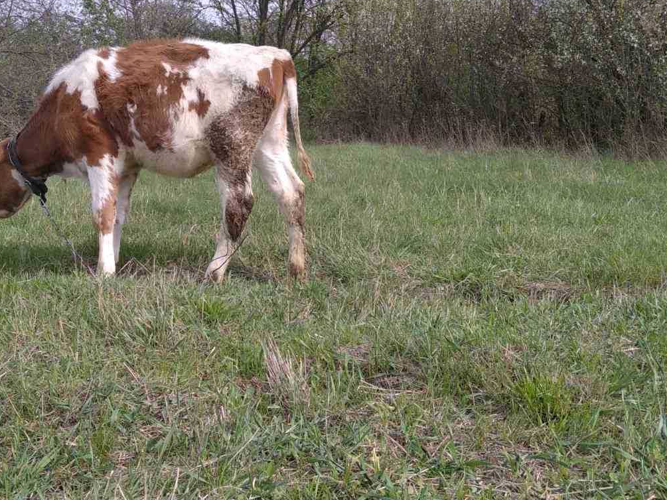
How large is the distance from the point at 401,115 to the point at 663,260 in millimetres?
15479

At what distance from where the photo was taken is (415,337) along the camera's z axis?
11.6 feet

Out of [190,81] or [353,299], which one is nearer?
[353,299]

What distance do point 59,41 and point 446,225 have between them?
12.8 meters

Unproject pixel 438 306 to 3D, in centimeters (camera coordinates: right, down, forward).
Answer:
(57, 31, 421)

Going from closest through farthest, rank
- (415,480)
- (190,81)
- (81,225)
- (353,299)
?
(415,480), (353,299), (190,81), (81,225)

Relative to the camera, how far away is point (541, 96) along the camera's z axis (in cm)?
1618

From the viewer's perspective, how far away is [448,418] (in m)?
2.94

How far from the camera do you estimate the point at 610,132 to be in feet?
46.9

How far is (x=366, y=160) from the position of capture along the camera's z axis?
1333 cm

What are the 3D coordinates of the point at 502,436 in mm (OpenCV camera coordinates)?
(608, 677, 2823)

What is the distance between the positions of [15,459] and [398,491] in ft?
4.28

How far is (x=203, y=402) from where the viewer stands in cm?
300

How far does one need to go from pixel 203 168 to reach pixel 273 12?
24.0 metres

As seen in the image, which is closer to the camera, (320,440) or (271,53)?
(320,440)

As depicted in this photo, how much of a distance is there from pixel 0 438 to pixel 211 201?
5995 millimetres

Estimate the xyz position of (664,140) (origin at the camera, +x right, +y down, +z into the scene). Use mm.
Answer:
(5383, -1810, 12588)

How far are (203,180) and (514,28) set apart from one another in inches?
348

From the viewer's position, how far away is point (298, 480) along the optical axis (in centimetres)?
248

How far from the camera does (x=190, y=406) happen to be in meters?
2.96

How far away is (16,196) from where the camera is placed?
249 inches

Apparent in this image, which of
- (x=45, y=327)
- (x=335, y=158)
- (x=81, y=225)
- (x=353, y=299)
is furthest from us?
(x=335, y=158)
